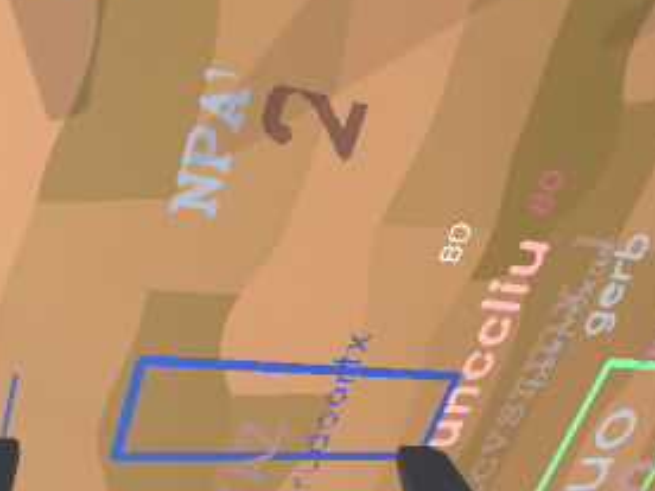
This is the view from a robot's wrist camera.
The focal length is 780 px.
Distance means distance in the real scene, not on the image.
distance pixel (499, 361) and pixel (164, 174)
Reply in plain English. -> Just about 10.4 centimeters.
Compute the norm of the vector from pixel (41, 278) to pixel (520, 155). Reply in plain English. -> Looks like 10.2 centimeters.
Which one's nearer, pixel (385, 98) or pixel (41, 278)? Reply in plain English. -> Pixel (41, 278), I think.
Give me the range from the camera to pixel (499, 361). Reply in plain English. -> Close to 20.1 centimeters.
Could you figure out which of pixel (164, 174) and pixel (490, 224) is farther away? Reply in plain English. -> The farther one is pixel (490, 224).
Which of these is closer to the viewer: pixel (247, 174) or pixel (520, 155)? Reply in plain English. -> Closer: pixel (247, 174)
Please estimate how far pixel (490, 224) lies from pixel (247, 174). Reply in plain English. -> Somewhere around 6.1 centimeters.
